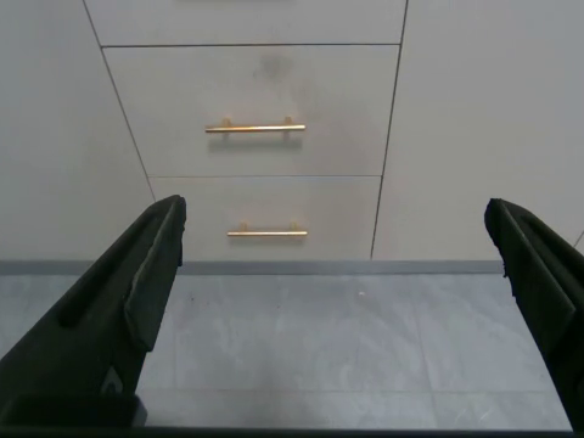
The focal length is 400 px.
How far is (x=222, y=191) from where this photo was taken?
79.6cm

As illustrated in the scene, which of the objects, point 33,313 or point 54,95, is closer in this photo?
point 54,95

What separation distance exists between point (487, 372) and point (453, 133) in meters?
0.495

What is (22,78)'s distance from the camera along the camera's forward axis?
62.8cm

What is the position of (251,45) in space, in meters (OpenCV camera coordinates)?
(-0.060, -0.257, 0.589)

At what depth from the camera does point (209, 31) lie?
0.573 metres

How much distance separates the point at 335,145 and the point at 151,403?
2.044 feet

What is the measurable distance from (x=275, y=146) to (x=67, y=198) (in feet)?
1.460

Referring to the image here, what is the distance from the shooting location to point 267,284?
96.1cm

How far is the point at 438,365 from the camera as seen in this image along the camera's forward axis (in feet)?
2.665

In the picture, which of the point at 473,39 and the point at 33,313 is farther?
the point at 33,313

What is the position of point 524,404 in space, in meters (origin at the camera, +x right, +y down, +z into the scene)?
(0.459, 0.366, 0.757)

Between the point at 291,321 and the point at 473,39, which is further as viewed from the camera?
the point at 291,321

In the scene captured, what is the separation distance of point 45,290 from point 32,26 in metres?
0.663

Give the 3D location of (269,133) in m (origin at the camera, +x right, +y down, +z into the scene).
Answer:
(-0.038, -0.150, 0.695)

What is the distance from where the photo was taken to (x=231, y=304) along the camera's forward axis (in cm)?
93.2

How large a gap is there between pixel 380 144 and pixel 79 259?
75.5 centimetres

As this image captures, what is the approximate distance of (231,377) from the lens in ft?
2.720

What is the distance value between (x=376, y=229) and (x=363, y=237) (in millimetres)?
35

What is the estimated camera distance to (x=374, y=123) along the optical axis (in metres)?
0.680

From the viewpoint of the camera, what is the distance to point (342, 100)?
65.1 cm
